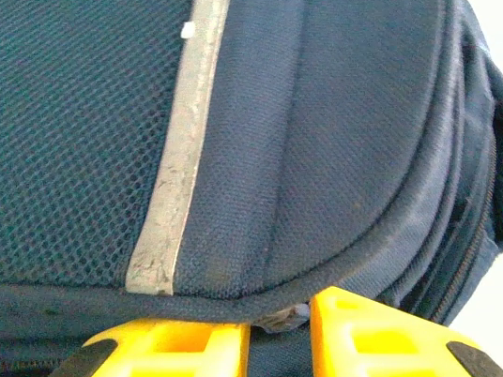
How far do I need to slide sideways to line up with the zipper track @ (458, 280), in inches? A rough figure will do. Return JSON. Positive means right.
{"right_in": 3}

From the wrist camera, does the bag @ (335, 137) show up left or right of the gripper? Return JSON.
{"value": "right"}

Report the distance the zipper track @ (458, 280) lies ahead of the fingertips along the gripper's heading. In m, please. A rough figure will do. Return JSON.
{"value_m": 0.04}

